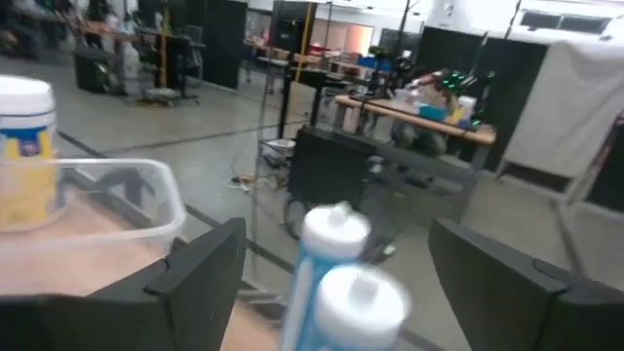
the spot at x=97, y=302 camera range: 4 cm
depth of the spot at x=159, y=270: 7 cm
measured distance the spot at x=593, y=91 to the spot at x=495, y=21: 139 cm
